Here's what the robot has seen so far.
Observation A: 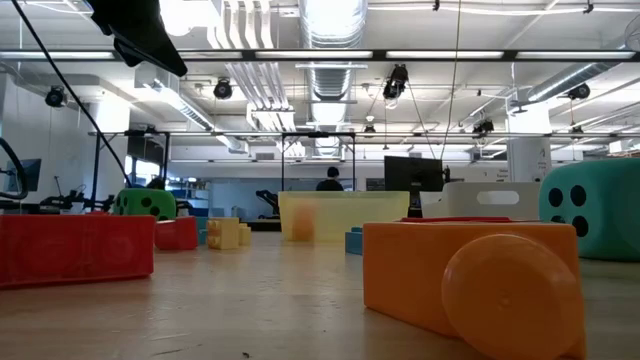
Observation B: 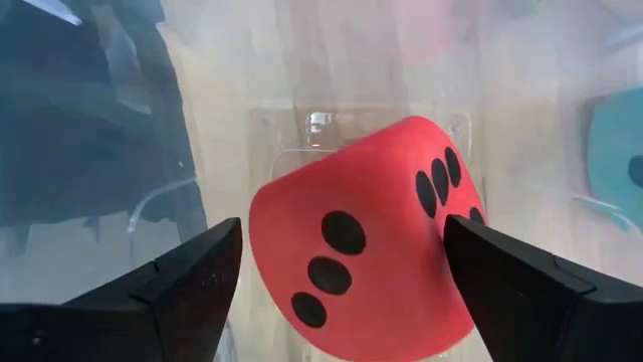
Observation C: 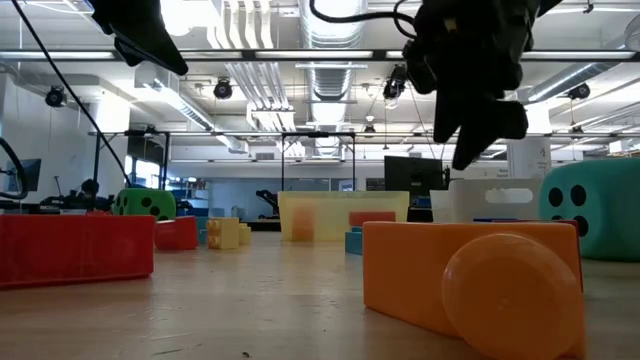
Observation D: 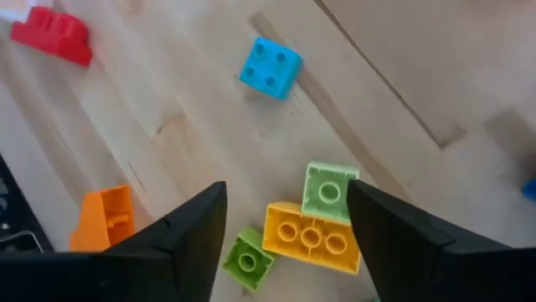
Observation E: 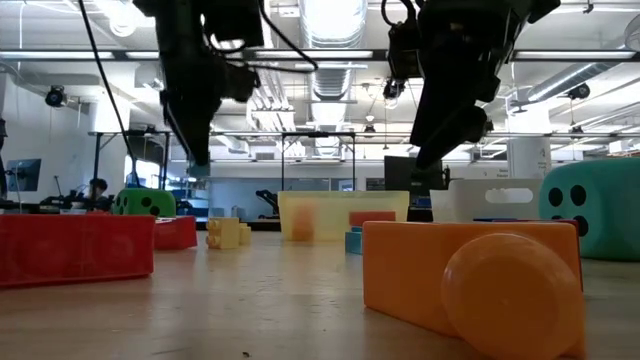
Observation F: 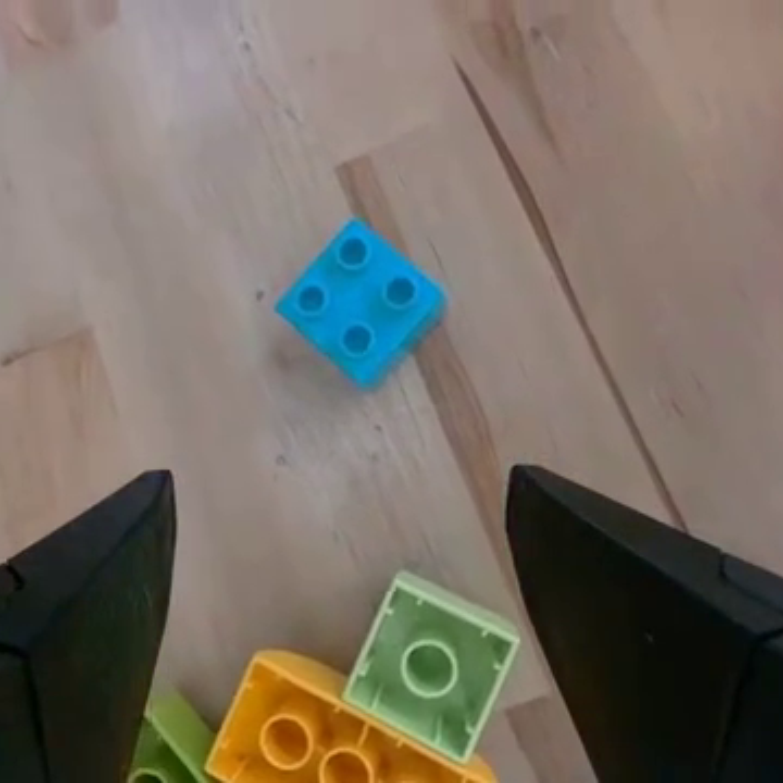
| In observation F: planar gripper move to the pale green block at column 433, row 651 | 2.4 cm right, 6.3 cm down. |
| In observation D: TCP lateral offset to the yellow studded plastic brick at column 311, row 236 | 1.9 cm right. |
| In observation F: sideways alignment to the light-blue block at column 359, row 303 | 0.7 cm right. |
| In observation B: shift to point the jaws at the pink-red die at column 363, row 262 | 0.4 cm right, 0.9 cm down. |
